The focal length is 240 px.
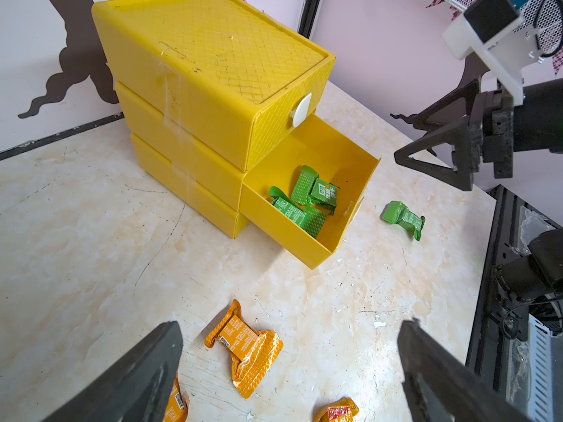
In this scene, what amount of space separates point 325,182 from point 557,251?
0.377 metres

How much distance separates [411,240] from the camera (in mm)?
470

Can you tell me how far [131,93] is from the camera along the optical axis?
0.273 metres

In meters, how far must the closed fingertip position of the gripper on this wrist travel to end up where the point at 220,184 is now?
0.215

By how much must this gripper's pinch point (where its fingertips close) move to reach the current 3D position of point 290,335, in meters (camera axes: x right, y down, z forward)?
(0.012, 0.110, 0.229)

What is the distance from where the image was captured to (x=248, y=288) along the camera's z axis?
34.4 cm

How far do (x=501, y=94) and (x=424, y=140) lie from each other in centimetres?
7.3

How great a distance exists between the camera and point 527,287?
404 mm

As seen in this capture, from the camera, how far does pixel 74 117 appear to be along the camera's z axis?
16.78 inches

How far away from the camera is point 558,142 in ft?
0.660

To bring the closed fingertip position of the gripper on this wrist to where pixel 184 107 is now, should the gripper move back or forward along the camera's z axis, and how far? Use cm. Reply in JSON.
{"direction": "forward", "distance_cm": 13.6}

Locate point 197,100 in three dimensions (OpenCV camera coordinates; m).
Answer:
(-0.078, -0.097, 0.217)

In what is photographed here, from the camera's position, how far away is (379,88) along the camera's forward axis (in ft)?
2.414

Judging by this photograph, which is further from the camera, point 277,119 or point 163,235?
point 163,235

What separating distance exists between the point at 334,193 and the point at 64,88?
479mm

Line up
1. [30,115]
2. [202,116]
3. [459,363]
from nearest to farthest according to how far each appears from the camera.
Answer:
1. [459,363]
2. [202,116]
3. [30,115]

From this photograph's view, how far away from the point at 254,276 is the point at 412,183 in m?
0.444

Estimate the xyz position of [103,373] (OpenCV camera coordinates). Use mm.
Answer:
(-51, 44, 70)

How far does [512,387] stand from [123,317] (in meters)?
0.558

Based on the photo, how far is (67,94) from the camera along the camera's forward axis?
0.402 m

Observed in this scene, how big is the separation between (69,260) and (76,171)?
5.61 inches

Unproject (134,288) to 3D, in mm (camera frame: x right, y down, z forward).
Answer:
(-188, 93, 309)

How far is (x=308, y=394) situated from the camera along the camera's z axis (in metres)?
0.297

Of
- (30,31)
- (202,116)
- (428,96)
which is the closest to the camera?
(202,116)

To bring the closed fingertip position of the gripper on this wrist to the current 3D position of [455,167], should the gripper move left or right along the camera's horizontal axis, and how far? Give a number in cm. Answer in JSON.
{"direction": "right", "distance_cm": 18.1}

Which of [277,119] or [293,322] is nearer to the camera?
[277,119]

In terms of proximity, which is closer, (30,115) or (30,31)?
(30,31)
